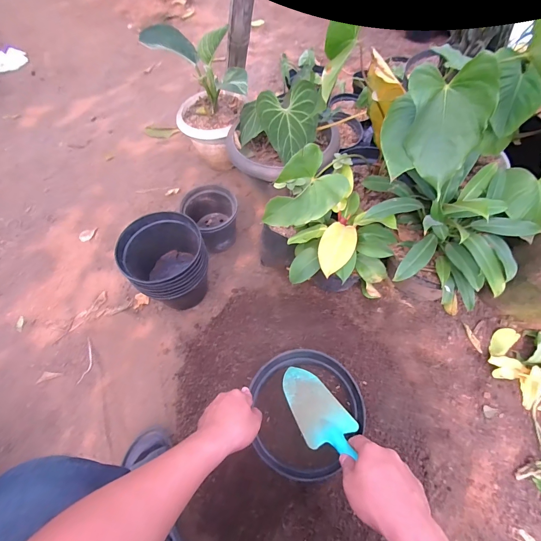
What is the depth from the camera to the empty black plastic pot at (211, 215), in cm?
84.4
